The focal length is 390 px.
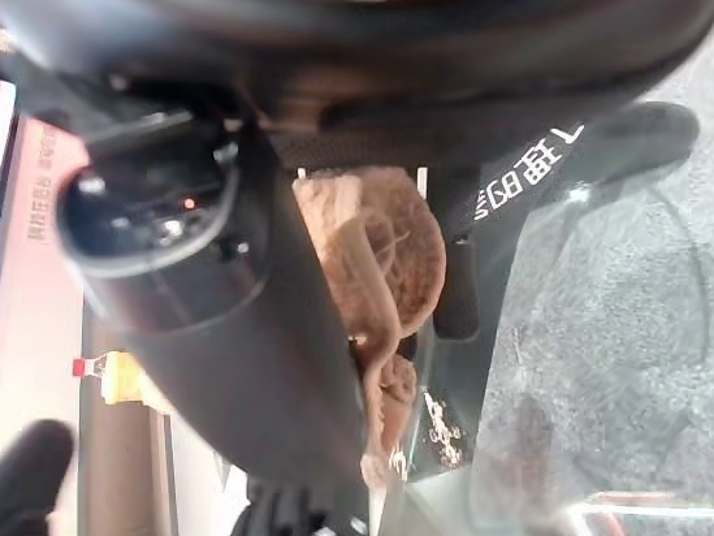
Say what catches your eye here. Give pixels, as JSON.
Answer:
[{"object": "cloth", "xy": [389, 256]}]

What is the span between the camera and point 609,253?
576mm

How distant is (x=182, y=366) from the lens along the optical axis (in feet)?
0.20

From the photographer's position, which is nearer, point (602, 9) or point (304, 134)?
point (602, 9)

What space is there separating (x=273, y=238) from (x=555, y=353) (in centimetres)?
65.8

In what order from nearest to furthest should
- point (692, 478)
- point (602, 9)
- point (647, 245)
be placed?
1. point (602, 9)
2. point (692, 478)
3. point (647, 245)

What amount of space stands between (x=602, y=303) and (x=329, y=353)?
2.007 ft

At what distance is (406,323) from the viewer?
9.8cm

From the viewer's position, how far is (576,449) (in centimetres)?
57.8

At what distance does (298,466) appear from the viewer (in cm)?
9.0

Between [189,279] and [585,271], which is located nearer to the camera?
[189,279]

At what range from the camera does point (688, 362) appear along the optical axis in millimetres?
486

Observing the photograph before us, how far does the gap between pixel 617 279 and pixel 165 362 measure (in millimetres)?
639

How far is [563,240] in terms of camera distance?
0.63 meters

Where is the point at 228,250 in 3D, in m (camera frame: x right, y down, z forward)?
(-0.018, -0.003, 0.055)

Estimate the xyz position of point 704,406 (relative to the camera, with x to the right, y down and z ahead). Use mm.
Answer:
(414, 165, 469)

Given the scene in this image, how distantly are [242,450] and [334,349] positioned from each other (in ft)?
0.10

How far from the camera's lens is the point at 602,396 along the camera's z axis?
0.56 metres
